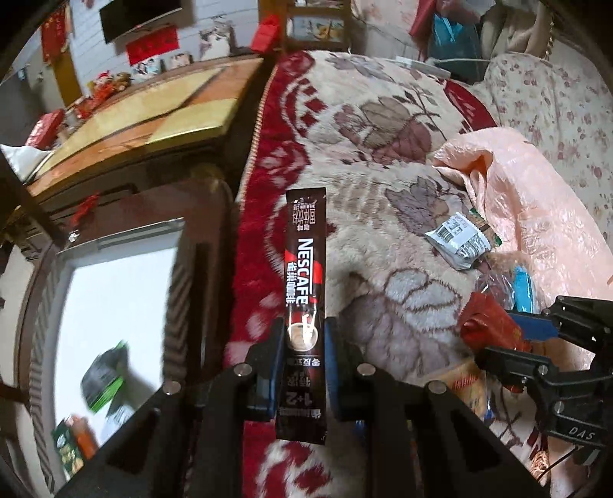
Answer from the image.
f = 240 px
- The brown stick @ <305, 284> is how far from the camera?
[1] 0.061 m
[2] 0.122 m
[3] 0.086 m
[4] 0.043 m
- [2]
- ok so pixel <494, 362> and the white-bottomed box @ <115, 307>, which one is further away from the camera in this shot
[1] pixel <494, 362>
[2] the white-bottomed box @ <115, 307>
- [2]
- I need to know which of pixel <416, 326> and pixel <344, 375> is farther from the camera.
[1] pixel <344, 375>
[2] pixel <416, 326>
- [2]
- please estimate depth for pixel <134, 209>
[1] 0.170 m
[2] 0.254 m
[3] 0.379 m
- [2]
